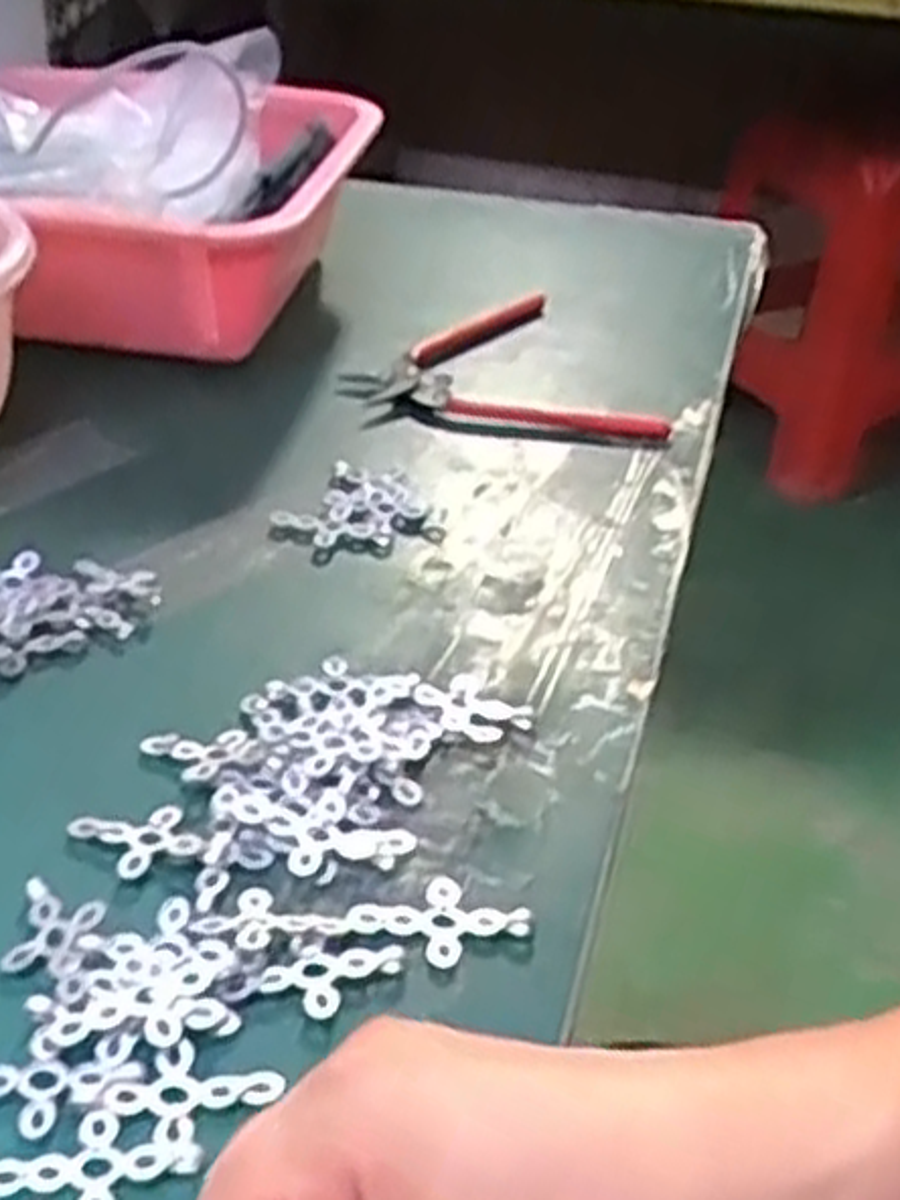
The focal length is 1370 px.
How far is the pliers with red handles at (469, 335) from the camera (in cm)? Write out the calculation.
Edges: (337, 377), (672, 423)
True size ≈ 16.1 cm
Apparent size = √((672 − 337)² + (423 − 377)²) = 338 px
Depth = focal length × true size / apparent size = 1370 × 16.1 / 338 = 65.3 cm
